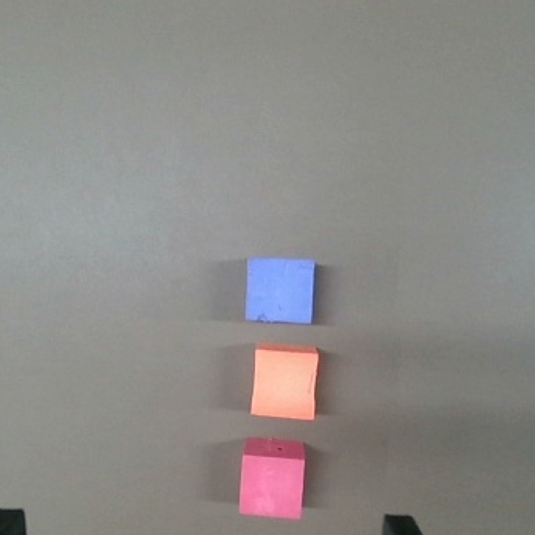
The real-world width of the purple-blue cube at (277, 290) is close to 0.063 m.
A gripper closing on the orange block at (285, 383) needs an opening of about 0.060 m.
Seen from the camera, the pinkish-red cube at (272, 479) lies at a depth of 0.578 m.
The Euclidean distance from the orange block at (285, 383) to the purple-blue cube at (277, 290) measures 0.089 m.
